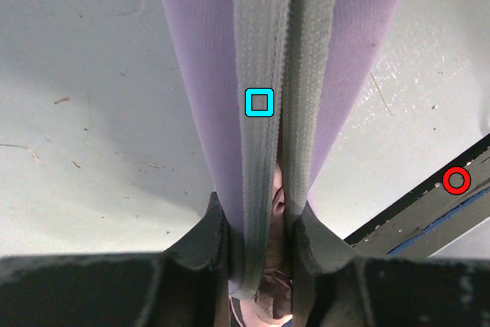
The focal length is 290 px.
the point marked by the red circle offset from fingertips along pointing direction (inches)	3.2
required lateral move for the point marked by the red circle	right
